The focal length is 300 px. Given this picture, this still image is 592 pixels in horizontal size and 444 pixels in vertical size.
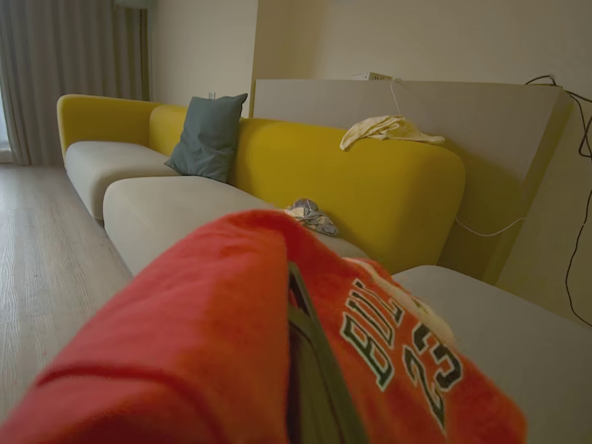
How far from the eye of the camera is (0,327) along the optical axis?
0.851 meters

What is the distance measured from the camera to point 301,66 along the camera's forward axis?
1879 mm

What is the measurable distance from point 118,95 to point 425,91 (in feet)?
9.617

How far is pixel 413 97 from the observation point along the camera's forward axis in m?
1.111

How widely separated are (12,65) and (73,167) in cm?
140.7

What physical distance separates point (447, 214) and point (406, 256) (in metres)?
0.179

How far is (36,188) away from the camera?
200.0cm

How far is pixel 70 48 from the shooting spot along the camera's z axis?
98.25 inches

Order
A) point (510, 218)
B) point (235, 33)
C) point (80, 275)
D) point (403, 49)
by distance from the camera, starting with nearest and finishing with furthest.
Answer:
point (510, 218), point (80, 275), point (403, 49), point (235, 33)

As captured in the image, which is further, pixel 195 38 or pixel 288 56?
pixel 195 38

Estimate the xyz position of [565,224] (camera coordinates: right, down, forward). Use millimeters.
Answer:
(873, 9, 1040)

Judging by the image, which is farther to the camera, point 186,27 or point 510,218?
point 186,27

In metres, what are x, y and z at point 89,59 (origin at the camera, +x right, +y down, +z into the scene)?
(-1.881, -1.487, 2.617)

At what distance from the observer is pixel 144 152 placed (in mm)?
1831

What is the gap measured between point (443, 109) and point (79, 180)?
181.7 centimetres

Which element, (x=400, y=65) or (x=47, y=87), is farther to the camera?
(x=47, y=87)

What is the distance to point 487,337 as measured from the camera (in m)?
0.589

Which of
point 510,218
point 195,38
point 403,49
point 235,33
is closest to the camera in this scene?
point 510,218

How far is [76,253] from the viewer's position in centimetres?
130.8

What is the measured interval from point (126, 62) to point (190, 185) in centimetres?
240.0

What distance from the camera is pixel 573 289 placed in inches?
41.52

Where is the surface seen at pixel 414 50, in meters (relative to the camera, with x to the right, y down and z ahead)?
(0.519, -0.754, 1.374)

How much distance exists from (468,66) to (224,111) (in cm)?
103.5
